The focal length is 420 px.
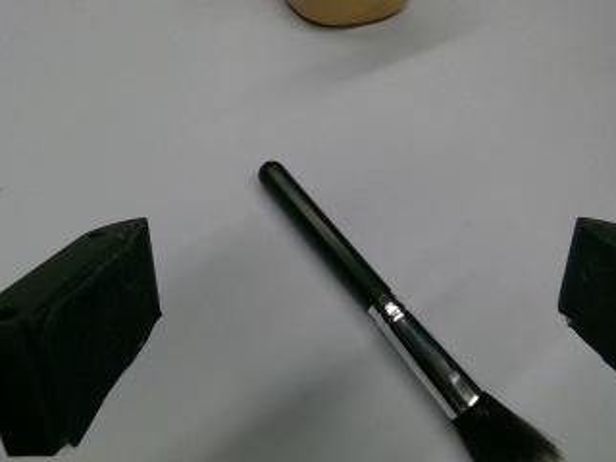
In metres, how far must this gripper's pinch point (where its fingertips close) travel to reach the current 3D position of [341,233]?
0.053

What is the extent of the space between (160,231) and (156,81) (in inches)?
3.27

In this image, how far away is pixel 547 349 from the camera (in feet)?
0.514

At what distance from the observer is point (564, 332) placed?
16.1 cm

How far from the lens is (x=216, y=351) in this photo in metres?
0.144

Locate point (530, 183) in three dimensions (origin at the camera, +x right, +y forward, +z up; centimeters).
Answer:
(10.8, 19.7, 2.3)

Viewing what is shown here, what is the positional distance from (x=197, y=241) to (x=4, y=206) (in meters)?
0.073

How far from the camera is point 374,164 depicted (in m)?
0.192

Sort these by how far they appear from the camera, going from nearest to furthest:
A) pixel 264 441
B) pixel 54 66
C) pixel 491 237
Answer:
pixel 264 441 < pixel 491 237 < pixel 54 66

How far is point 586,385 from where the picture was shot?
5.95 inches

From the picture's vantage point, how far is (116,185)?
17.2cm

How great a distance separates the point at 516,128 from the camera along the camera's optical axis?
215 millimetres

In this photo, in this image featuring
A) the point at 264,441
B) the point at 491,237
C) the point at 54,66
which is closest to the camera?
the point at 264,441

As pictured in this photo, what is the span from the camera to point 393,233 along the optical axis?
17.5 cm

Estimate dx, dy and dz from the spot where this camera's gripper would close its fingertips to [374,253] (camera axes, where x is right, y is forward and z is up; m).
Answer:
(0.011, 0.057, -0.003)

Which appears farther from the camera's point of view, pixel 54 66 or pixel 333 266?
pixel 54 66

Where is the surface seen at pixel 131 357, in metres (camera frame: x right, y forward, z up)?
(-0.035, 0.084, -0.025)

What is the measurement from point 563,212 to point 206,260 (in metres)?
0.163

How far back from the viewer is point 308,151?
0.192 metres

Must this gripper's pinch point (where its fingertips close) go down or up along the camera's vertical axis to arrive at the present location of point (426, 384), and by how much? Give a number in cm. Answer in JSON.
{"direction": "down", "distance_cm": 4.6}

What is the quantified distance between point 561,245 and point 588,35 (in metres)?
0.178

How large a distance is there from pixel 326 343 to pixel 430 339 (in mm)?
37

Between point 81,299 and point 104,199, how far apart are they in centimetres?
11.1

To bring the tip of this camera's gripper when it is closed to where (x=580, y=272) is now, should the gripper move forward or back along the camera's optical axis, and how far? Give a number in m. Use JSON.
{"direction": "back", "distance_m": 0.027}

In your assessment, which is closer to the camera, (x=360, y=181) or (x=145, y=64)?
(x=360, y=181)

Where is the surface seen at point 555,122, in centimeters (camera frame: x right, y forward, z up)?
(13.6, 22.1, 6.0)

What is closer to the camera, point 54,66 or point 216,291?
point 216,291
